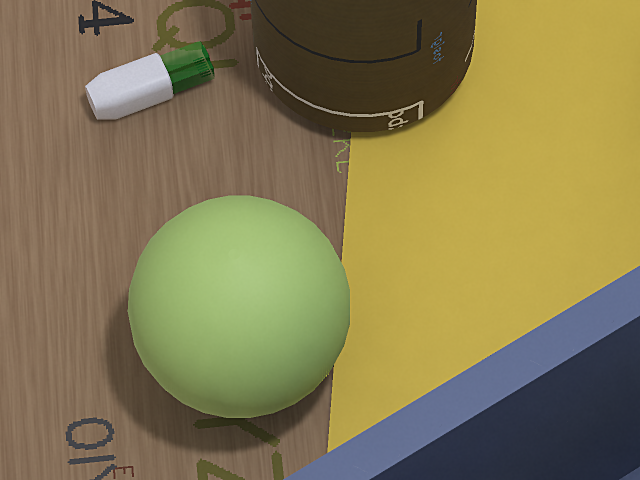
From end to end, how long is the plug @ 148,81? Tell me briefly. Roughly 4 cm at its longest.
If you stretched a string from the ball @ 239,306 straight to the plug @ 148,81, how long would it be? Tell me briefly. Best guess: 12 cm.
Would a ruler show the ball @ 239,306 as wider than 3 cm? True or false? True
